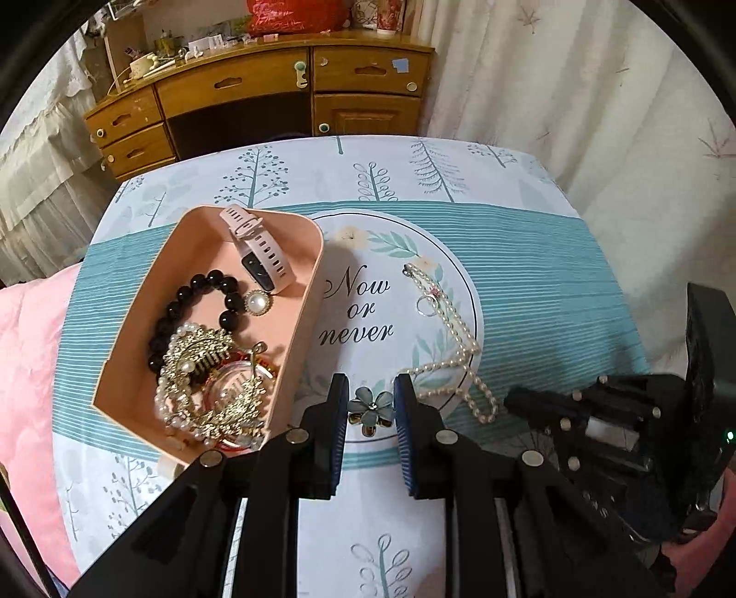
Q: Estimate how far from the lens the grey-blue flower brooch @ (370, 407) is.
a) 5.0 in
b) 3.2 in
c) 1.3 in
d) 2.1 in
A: a
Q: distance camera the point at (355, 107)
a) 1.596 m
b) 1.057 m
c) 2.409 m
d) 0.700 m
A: d
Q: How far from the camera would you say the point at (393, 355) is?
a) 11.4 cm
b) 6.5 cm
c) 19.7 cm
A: c
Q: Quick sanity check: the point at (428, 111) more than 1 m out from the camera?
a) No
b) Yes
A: a
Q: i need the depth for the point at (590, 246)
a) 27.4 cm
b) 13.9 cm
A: a
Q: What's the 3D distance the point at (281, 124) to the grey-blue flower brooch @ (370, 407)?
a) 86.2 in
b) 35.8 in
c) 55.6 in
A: b
